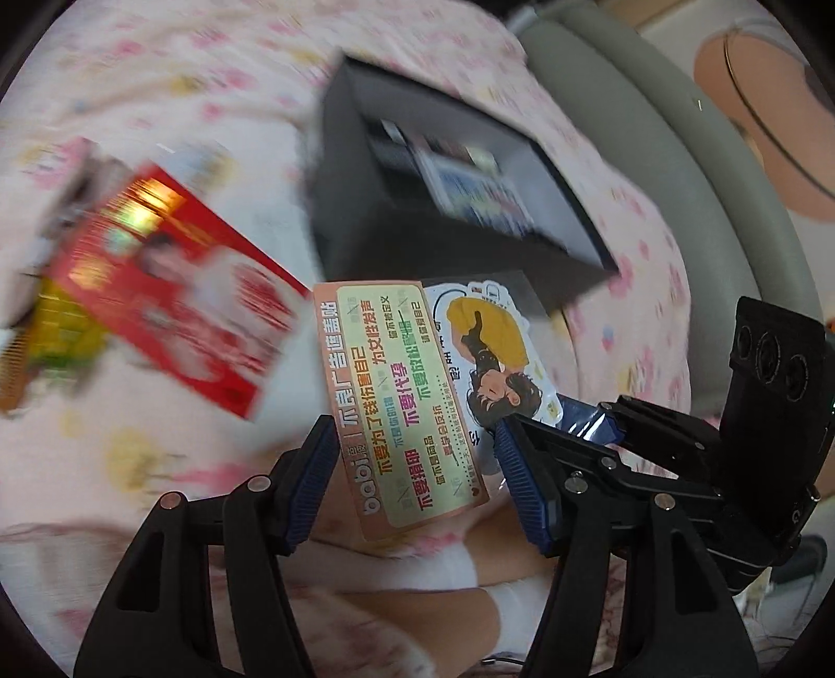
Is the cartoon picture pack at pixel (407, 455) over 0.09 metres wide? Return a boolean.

false

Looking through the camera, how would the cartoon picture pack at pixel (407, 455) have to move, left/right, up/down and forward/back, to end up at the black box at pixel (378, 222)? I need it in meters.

0.014 metres to the left, 0.098 metres up, 0.032 metres forward

